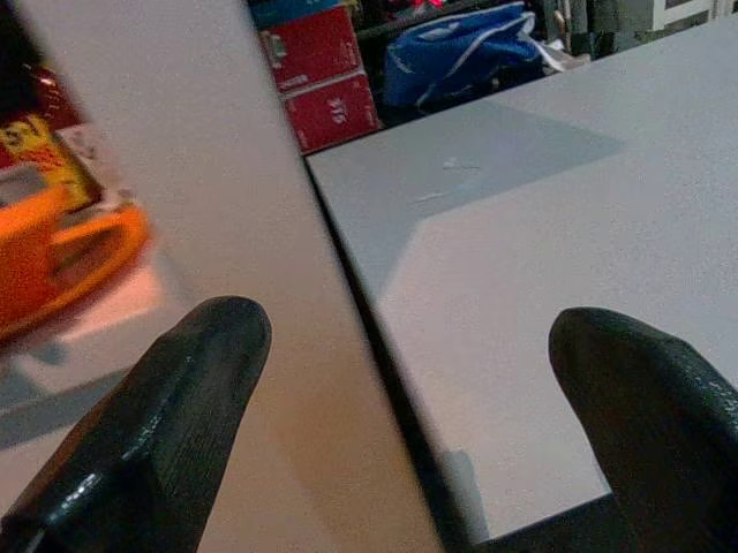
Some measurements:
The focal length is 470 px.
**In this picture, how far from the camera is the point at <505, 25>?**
About 733mm.

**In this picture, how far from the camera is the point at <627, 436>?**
About 78mm.

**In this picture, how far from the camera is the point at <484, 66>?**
About 747mm.

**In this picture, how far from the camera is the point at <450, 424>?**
About 216mm.

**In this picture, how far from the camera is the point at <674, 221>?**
About 296mm.

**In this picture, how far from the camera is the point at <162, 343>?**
About 77mm.

